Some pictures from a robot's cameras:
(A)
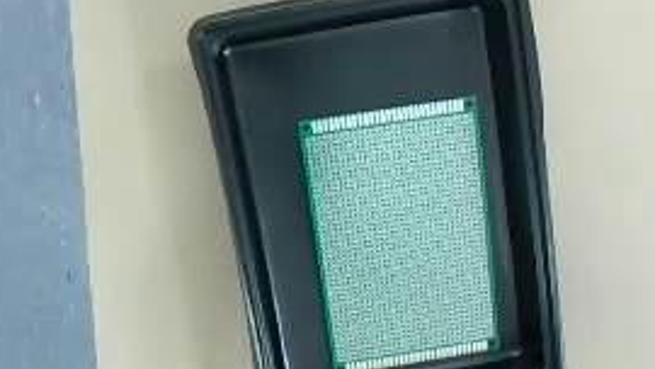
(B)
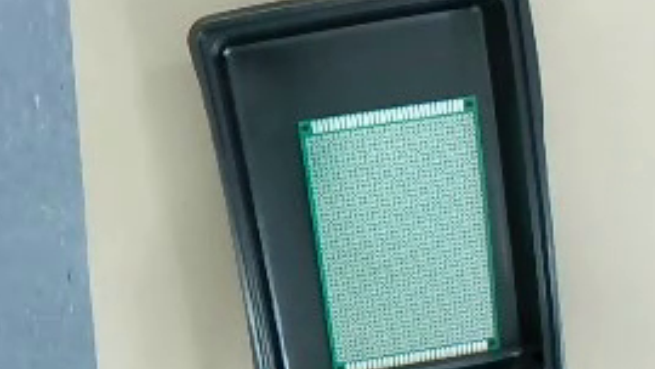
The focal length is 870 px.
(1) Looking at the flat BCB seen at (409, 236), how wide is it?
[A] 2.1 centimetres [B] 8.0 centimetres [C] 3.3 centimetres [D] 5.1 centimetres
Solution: B
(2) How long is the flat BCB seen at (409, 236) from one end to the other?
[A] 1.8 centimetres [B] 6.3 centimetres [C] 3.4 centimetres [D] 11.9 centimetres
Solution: D
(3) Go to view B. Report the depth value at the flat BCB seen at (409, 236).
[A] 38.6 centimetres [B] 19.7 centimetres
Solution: A
